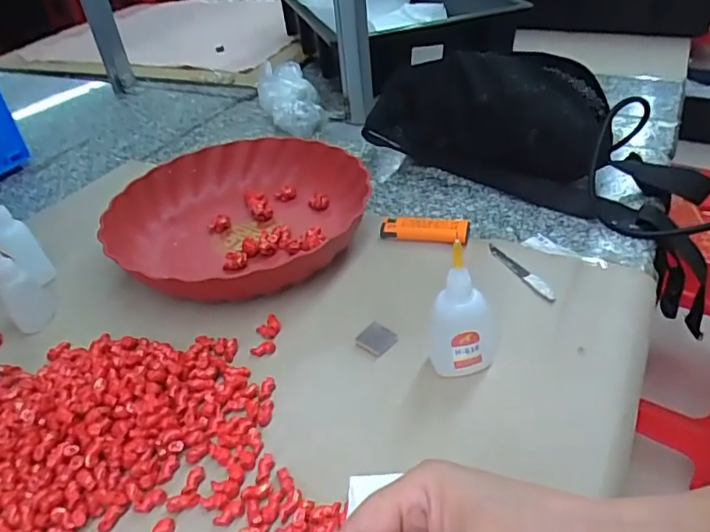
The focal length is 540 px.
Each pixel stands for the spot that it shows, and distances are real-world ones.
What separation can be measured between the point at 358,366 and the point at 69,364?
0.694 feet

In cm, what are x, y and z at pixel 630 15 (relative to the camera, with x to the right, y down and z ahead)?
(46.8, -42.6, 91.5)

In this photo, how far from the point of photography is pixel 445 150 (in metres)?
0.564

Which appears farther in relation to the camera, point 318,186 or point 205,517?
point 318,186

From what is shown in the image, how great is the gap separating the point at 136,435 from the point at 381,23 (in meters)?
0.990

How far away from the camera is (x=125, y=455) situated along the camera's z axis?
1.089 ft

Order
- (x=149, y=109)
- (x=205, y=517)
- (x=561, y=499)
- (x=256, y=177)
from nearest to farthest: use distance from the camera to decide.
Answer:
(x=561, y=499), (x=205, y=517), (x=256, y=177), (x=149, y=109)

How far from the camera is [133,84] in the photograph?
962 millimetres

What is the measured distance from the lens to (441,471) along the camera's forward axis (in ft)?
0.733

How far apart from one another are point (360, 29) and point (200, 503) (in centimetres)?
58.8

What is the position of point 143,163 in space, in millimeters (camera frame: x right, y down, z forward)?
(-279, -135, 709)

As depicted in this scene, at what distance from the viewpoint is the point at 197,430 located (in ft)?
1.148

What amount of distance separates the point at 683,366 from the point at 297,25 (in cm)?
113.1

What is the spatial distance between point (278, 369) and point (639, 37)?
35.15 inches

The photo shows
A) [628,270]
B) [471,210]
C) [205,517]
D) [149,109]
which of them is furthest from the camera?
[149,109]

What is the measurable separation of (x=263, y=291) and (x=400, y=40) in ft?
1.698

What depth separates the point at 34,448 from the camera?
328mm

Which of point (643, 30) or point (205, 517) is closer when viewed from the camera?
point (205, 517)

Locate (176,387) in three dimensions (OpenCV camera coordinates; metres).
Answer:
(-0.123, 0.084, 0.371)

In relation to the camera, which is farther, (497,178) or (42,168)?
(42,168)

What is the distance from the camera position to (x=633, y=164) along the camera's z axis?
0.514m

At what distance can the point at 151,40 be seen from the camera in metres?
1.550

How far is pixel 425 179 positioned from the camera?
1.958 ft
